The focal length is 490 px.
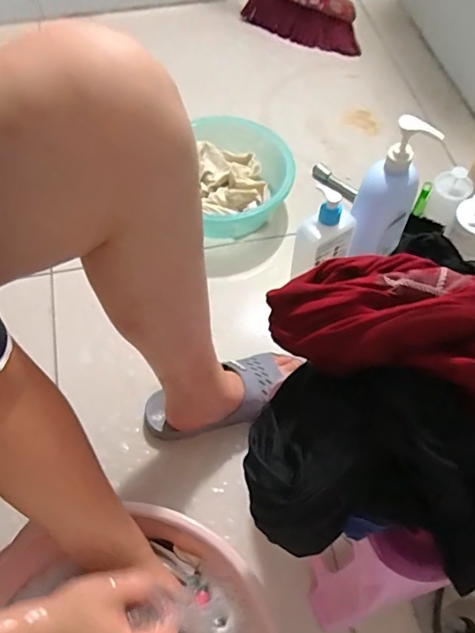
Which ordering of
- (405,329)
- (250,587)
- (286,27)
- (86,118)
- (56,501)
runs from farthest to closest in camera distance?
(286,27) → (250,587) → (56,501) → (86,118) → (405,329)

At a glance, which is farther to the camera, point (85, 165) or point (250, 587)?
point (250, 587)

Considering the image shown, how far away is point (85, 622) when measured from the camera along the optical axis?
0.361 meters

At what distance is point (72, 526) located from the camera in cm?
39.7

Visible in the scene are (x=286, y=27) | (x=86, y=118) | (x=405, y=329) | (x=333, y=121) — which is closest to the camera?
(x=405, y=329)

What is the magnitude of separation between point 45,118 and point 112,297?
0.556 feet

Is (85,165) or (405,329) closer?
(405,329)

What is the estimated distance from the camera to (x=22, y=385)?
1.154 ft

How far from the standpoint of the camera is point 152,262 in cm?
41.8

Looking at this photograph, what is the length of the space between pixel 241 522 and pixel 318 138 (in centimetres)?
83.2

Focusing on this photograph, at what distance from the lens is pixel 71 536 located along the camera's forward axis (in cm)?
39.7

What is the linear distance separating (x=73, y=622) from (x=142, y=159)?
1.174 feet

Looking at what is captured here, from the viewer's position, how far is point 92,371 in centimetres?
78.8

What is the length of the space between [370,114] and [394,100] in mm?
100

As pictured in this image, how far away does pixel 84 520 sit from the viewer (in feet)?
1.308

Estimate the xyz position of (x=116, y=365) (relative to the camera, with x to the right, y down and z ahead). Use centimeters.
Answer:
(-20.0, 8.4, 79.5)

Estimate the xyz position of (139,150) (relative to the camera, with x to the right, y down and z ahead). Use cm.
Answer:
(-6.7, -11.1, 34.9)

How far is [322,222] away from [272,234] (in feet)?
0.685

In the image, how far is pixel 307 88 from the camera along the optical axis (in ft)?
4.061

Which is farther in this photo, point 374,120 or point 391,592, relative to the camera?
point 374,120

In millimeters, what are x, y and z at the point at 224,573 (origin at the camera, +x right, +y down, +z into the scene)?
(-16, 290, 513)

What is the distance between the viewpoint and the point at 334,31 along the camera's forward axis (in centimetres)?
124.4

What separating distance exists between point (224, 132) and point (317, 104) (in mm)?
284
